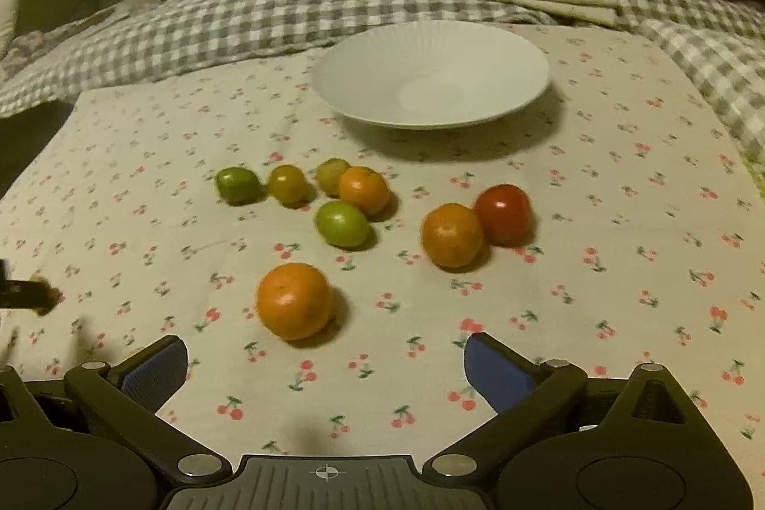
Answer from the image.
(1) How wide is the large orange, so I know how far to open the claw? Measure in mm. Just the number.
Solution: 41
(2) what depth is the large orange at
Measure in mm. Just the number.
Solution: 220
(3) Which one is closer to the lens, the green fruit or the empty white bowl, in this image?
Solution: green fruit
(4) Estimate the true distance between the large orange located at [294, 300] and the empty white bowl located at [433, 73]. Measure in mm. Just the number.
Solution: 293
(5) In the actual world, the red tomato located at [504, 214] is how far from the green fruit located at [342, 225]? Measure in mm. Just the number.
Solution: 98
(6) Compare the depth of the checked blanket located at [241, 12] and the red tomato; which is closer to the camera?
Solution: red tomato
